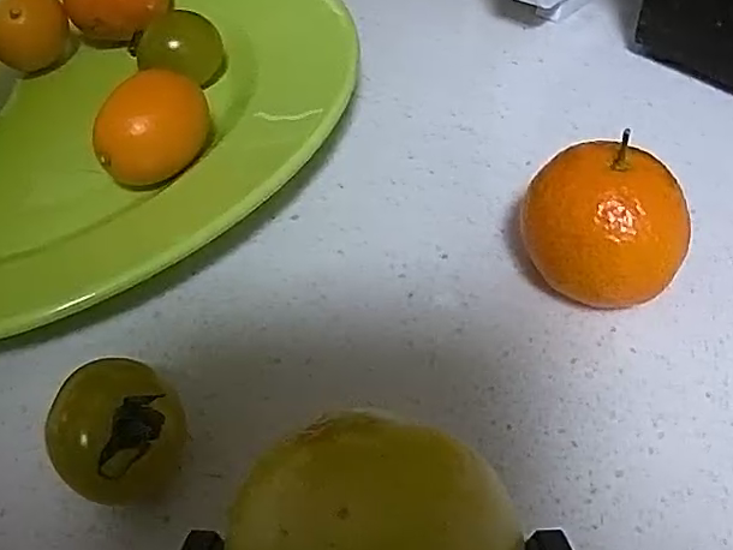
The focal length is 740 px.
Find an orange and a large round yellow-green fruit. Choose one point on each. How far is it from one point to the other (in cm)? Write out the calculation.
Orange: pixel (607, 219), depth ≈ 15.7 cm
Large round yellow-green fruit: pixel (374, 543), depth ≈ 9.5 cm
Offset in the image plane ≈ 7.5 cm
Depth offset = 15.7 - 9.5 = 6.2 cm
Distance = sqrt(offset in the image plane^2 + depth offset^2) = sqrt(7.5^2 + 6.2^2) = 9.7 cm
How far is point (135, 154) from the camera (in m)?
0.190
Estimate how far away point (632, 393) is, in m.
0.163
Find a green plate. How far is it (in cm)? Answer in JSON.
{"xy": [27, 234], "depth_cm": 19.8}
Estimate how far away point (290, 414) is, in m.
0.164
